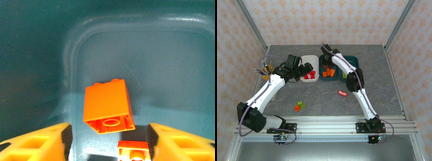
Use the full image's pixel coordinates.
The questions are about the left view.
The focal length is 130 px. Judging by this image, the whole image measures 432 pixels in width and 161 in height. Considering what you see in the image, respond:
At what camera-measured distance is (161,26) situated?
10.2cm

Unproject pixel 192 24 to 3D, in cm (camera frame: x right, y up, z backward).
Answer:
(6.2, 4.0, -9.6)

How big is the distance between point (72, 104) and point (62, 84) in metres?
0.02

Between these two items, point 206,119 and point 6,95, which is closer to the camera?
point 6,95

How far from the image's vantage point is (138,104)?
0.375ft

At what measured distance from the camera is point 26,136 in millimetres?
69

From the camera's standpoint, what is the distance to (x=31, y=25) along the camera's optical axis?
0.08 metres

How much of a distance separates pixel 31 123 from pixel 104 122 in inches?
2.26

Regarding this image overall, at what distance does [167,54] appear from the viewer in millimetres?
105

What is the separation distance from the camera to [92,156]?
128 millimetres

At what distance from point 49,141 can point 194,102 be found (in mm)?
107

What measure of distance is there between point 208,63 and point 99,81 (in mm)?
88

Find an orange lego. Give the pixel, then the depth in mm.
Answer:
(107, 105), 90 mm

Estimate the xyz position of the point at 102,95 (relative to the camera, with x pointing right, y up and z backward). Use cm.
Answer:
(-0.5, -1.2, -9.7)

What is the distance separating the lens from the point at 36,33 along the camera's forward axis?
0.09 m

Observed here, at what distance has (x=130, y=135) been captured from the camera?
0.389 ft

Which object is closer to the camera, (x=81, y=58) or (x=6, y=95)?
(x=6, y=95)
